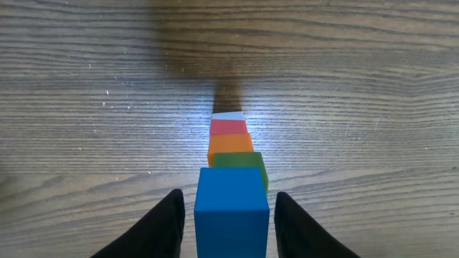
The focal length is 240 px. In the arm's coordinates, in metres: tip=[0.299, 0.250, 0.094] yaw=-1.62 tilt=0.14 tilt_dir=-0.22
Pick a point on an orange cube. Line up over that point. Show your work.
Orange cube: pixel (237, 142)
Going straight down, the gripper lands at: (229, 203)
Gap right in the picture ≈ 0.005 m
Gap up in the picture ≈ 0.007 m
Picture right, in the arm's axes = (cos(yaw), sin(yaw)) = (cos(-1.62), sin(-1.62)) = (-0.049, -0.999)
Picture up, in the arm's axes = (-sin(yaw), cos(yaw)) = (0.999, -0.049)
Move = gap right × picture right + gap up × picture up = 0.005 × (-0.049, -0.999) + 0.007 × (0.999, -0.049) = (0.007, -0.005) m
Target = tip + move = (0.299, 0.250) + (0.007, -0.005) = (0.306, 0.245) m
Distance to move = √(0.007² + (-0.005)²) = 0.009 m
Lined up to begin with (within 0.02 m)? 0.009 < 0.02, so yes
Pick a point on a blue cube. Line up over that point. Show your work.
Blue cube: pixel (232, 208)
Going straight down, the gripper lands at: (229, 203)
Gap right in the picture ≈ 0.000 m
Gap up in the picture ≈ 0.012 m (measured in the arm's xy plane; from this camera angle, the point appears below the landing spot)
Picture right, in the arm's axes = (cos(yaw), sin(yaw)) = (cos(-1.62), sin(-1.62)) = (-0.049, -0.999)
Picture up, in the arm's axes = (-sin(yaw), cos(yaw)) = (0.999, -0.049)
Move = gap right × picture right + gap up × picture up = 0.000 × (-0.049, -0.999) + 0.012 × (0.999, -0.049) = (0.012, -0.001) m
Target = tip + move = (0.299, 0.250) + (0.012, -0.001) = (0.311, 0.249) m
Distance to move = √(0.012² + (-0.001)²) = 0.012 m
Lined up to begin with (within 0.02 m)? 0.012 < 0.02, so yes
